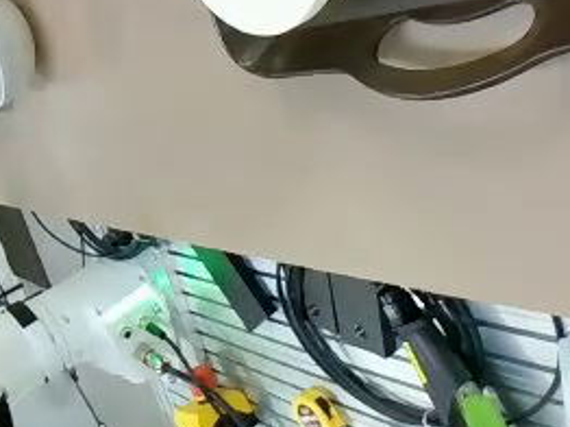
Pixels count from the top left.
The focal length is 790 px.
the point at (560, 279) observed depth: 34.9 cm
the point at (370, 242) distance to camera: 44.7 cm
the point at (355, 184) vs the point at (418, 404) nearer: the point at (355, 184)
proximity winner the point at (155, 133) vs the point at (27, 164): the point at (155, 133)
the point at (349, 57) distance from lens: 35.8 cm
